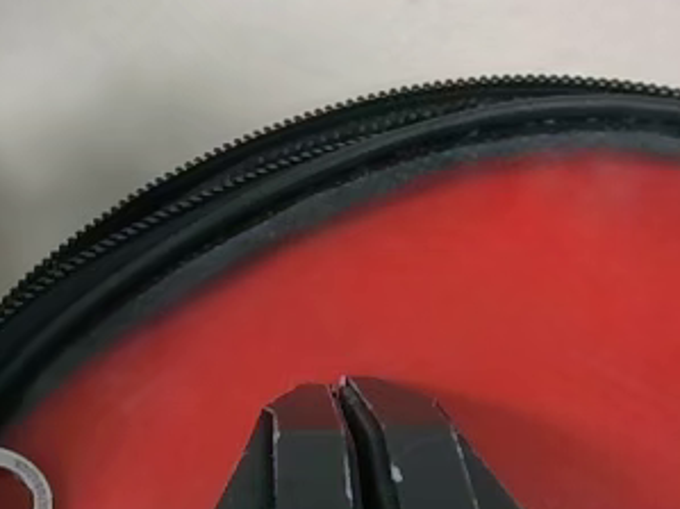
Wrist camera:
Looking through the camera, the spot at pixel (235, 507) is about 2.9 inches away.
The picture puts the spot at pixel (321, 360) at a depth of 4.3 inches.
Measured point to point, the spot at pixel (85, 87) and the spot at pixel (321, 360) are 3.3 inches apart.
The camera is separated from the spot at pixel (596, 39) by 6.3 inches.
Looking through the camera, the spot at pixel (274, 135) is about 5.1 inches away.
Measured from the camera, the spot at pixel (501, 71) is 6.2 inches away.
The range from the camera to the spot at pixel (85, 87) is 6.4 inches.
